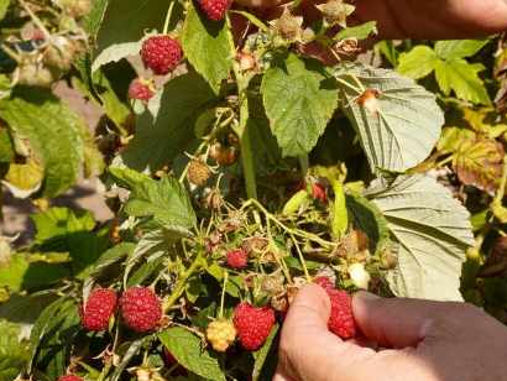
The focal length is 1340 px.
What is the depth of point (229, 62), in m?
0.60
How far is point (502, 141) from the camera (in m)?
0.88
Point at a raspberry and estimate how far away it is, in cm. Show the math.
Pixel: (252, 324)
Edge pixels: (252, 306), (254, 349)
Size in pixels = sqrt((254 - 252)^2 + (349 - 306)^2) = 43 px
Actual size ≈ 1.9 cm
Distance = focal length * actual size / size in pixels = 1340 * 1.9 / 43 = 59.2 cm
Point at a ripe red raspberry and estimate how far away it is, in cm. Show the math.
Pixel: (341, 314)
Edge pixels: (336, 290), (345, 338)
Size in pixels = sqrt((345 - 336)^2 + (338 - 290)^2) = 49 px
Actual size ≈ 2.2 cm
Distance = focal length * actual size / size in pixels = 1340 * 2.2 / 49 = 60.2 cm
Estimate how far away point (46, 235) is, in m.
0.91
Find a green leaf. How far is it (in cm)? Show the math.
Pixel: (424, 236)
Edge pixels: (411, 176), (440, 299)
Size in pixels = sqrt((440 - 411)^2 + (299 - 176)^2) = 126 px
Actual size ≈ 6.7 cm
Distance = focal length * actual size / size in pixels = 1340 * 6.7 / 126 = 71.3 cm
